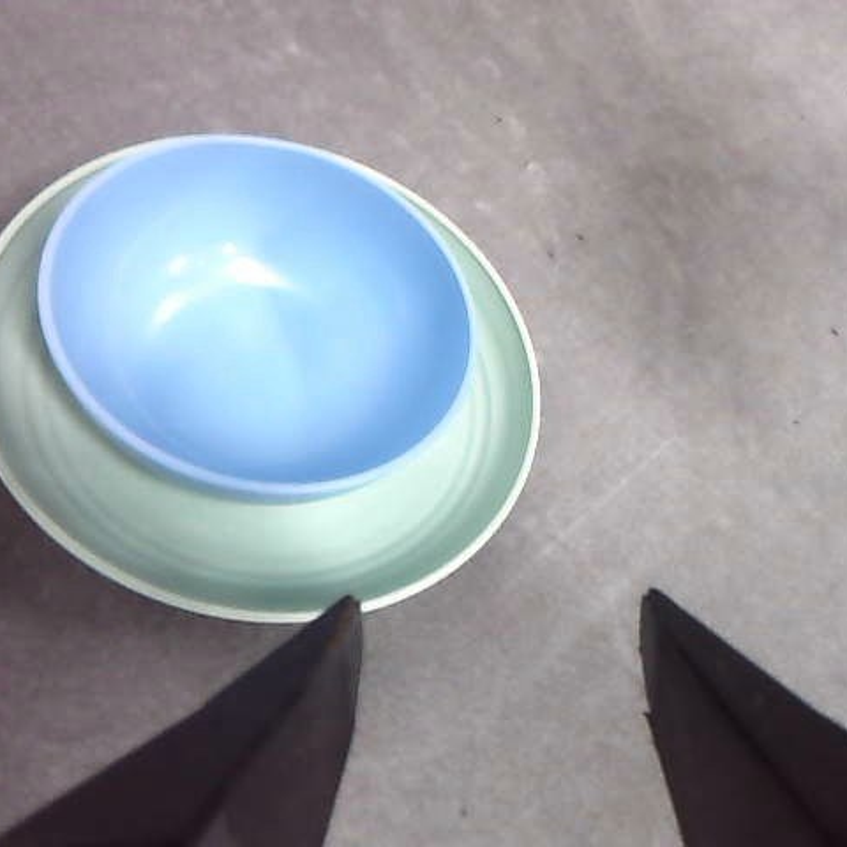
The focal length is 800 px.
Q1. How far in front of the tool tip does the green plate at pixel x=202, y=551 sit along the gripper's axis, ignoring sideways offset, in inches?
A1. Around 5.1 in forward.

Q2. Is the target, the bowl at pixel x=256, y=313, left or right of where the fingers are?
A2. Left, judging by the image.

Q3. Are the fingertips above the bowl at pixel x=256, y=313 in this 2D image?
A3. No.

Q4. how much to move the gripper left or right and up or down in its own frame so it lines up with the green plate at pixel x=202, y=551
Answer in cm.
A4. Go 10.1 cm to the left and 6.1 cm down.

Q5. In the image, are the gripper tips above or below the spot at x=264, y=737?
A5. In the image, the gripper tips are above the spot at x=264, y=737.

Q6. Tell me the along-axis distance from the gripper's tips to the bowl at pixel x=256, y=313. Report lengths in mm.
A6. Roughly 211 mm ahead of the tips.

